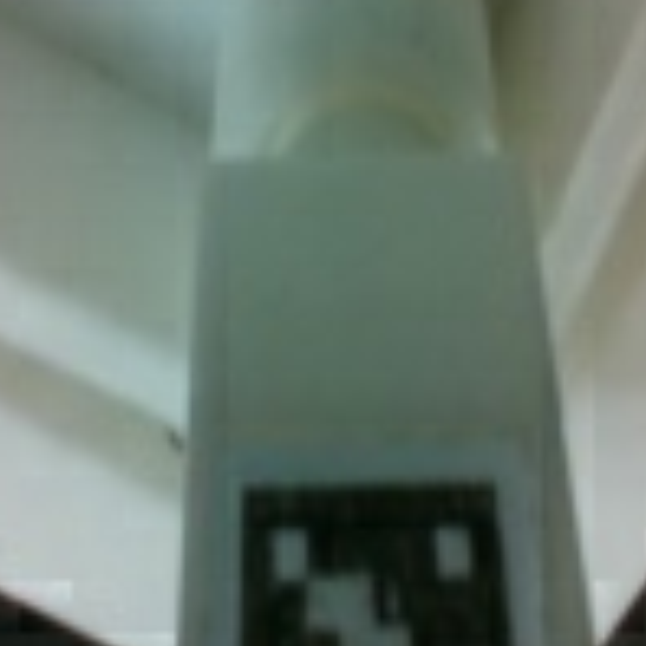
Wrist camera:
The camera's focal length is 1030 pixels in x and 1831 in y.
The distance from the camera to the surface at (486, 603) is 6.8 cm.
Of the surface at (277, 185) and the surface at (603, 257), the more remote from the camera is the surface at (603, 257).
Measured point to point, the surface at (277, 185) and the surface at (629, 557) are 7.0 cm apart.
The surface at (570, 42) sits 11.6 cm from the camera.
